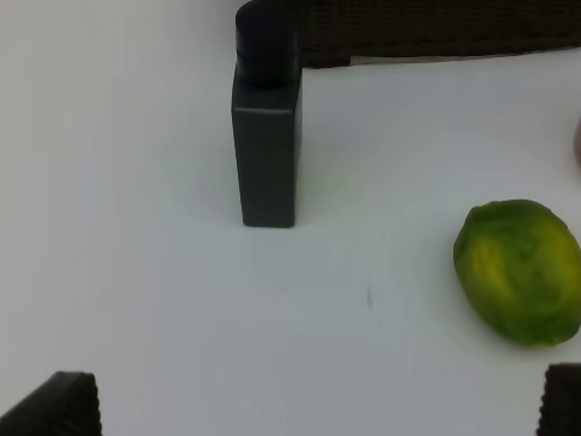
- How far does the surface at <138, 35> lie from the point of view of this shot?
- 57.7 centimetres
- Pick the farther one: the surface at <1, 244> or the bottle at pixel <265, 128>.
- the surface at <1, 244>
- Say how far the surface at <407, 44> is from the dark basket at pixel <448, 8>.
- 4.2 centimetres
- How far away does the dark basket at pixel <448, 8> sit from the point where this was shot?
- 49.9 centimetres
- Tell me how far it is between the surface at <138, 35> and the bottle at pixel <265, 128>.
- 25.3 centimetres
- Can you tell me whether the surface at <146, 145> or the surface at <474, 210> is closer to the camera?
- the surface at <474, 210>
